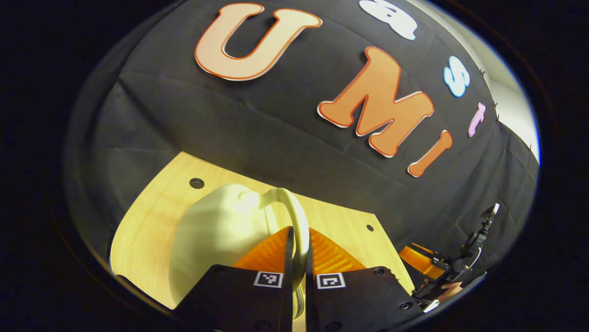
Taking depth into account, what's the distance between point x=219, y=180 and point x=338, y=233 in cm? 56.7
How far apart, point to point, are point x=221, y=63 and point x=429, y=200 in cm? 134.1
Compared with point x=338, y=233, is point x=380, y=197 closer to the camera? no
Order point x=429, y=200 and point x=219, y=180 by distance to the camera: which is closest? point x=219, y=180
